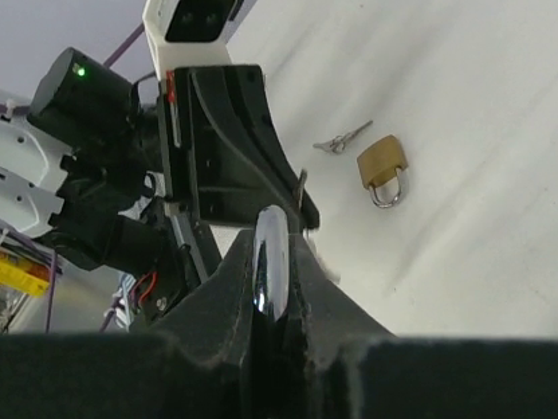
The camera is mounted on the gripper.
I'm curious how wide the brass padlock at pixel [382, 164] is. (in cm)
Answer: About 3.5 centimetres.
